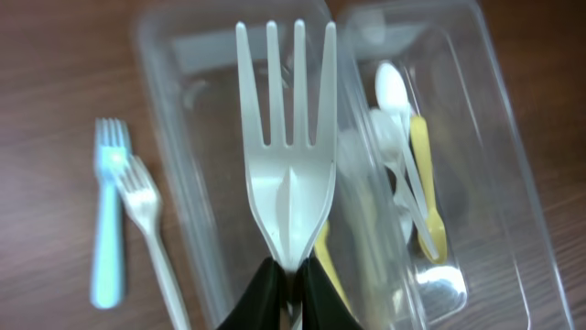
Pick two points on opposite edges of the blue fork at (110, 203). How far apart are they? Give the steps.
Real size ≈ 16.1 cm
Edges: (107, 308), (113, 120)
Size in pixels = √((113 − 107)² + (308 − 120)²) = 188 px
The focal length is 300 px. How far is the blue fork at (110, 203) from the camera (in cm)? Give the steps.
Depth = focal length × real size ÷ size in pixels = 300 × 16.1 ÷ 188 = 25.7 cm
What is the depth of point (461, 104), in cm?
35.6
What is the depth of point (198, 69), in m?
0.29
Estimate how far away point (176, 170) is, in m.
0.27
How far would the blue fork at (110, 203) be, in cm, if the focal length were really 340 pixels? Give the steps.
Depth = focal length × real size ÷ size in pixels = 340 × 16.1 ÷ 188 = 29.1 cm
